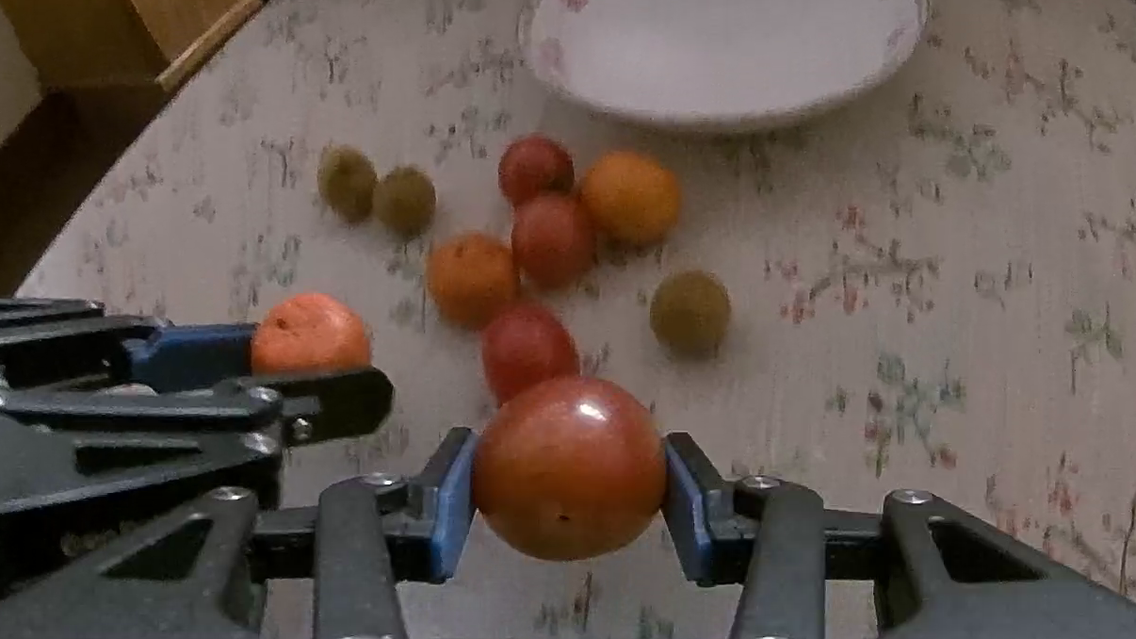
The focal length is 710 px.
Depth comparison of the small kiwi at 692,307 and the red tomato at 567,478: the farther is the small kiwi.
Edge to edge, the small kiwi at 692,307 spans 2.4 centimeters.
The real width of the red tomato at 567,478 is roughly 3.5 centimeters.
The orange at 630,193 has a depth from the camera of 23.3 centimeters.
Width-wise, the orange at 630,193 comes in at 3.5 centimeters.
